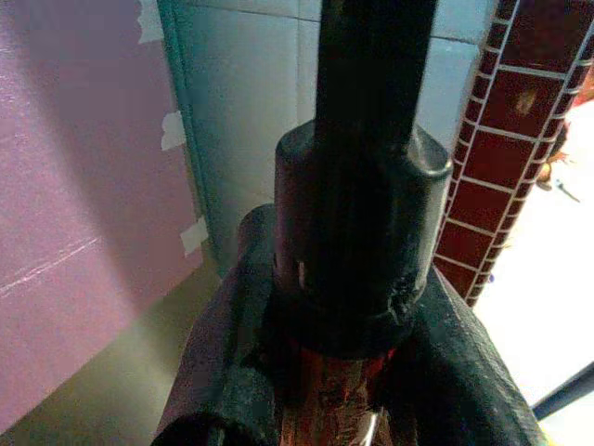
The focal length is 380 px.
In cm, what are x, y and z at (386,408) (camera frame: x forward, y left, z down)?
(6.9, -1.6, 3.4)

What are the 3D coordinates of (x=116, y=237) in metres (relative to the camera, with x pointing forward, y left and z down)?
(0.383, 0.184, 0.015)

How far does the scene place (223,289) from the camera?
6.6cm

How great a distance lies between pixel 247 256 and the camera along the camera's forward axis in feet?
0.230

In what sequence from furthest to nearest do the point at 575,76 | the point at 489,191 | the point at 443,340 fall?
the point at 489,191
the point at 575,76
the point at 443,340

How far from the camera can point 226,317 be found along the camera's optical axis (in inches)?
2.37

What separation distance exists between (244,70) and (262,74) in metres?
0.024

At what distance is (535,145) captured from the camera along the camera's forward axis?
0.939 feet

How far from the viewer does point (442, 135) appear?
1.069 ft

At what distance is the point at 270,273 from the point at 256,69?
1.257ft

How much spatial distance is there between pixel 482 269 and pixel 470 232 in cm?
4.6

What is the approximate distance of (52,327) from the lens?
34.7 cm

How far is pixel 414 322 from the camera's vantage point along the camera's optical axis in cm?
6.2

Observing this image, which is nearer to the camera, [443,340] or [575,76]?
[443,340]

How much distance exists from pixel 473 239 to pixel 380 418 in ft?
1.064

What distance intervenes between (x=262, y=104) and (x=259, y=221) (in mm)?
372

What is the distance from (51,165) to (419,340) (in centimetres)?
33.0

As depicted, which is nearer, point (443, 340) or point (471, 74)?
point (443, 340)

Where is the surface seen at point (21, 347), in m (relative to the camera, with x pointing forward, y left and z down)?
(0.325, 0.238, 0.107)

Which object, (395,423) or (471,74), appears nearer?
(395,423)

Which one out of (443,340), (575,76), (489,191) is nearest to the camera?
(443,340)

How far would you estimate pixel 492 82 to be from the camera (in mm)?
281

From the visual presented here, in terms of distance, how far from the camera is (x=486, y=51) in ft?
0.896
